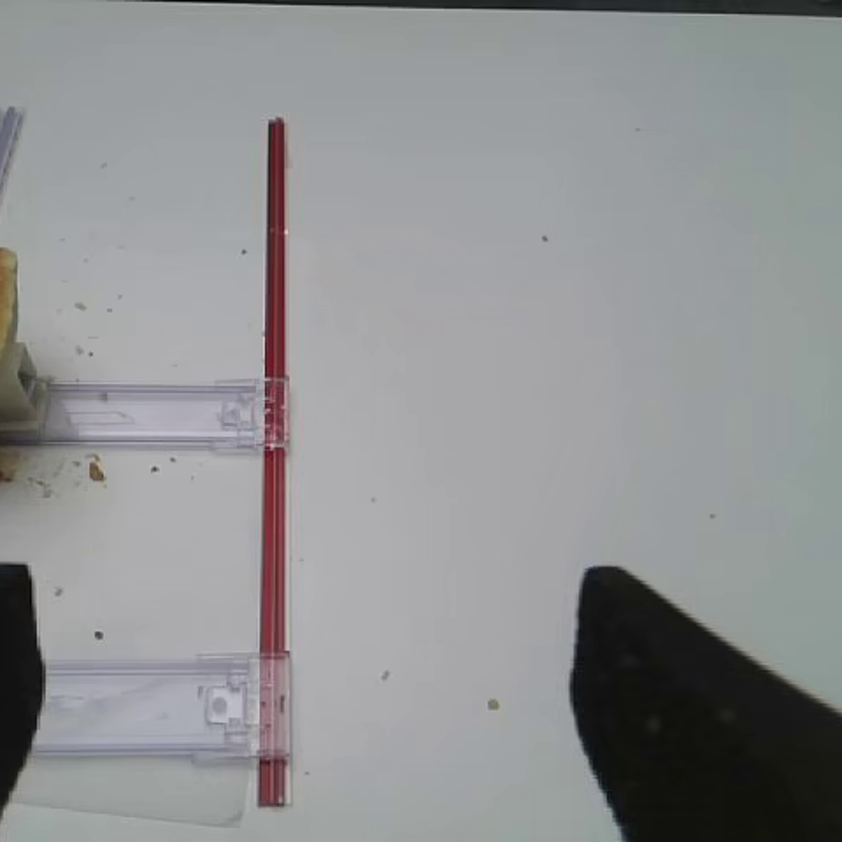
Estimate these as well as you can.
Q: if the hand moves 10 centimeters straight ahead, does it still fall short of the red strip
Write 1 for yes and 0 for no.
A: 1
Q: Is the red strip right of the gripper or left of it?
A: Left
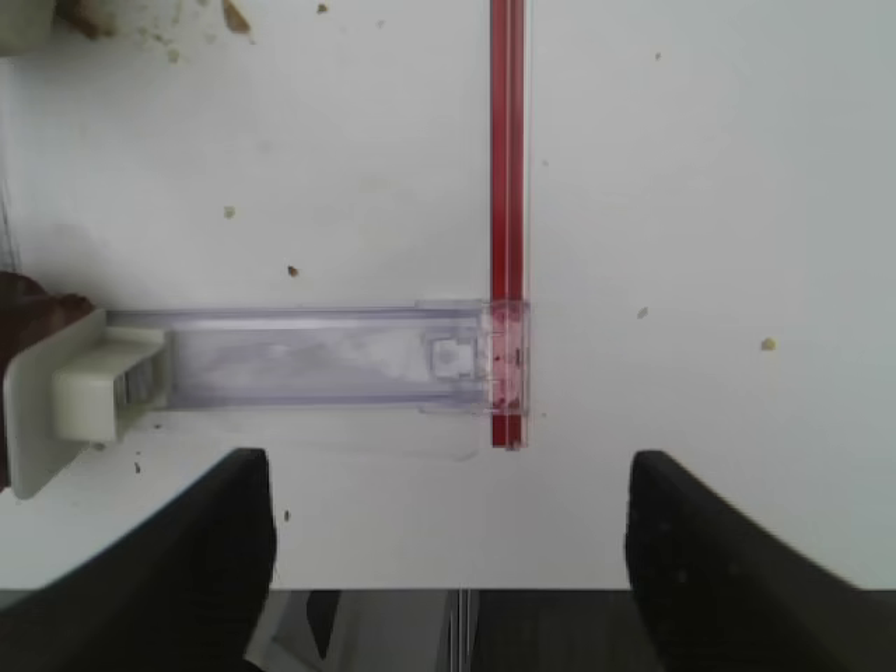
Q: if the hand moves 6 centimeters straight ahead, does it still fall short of the red strip
Write 1 for yes and 0 for no.
A: 1
Q: Is the red strip right of the gripper or left of it?
A: Right
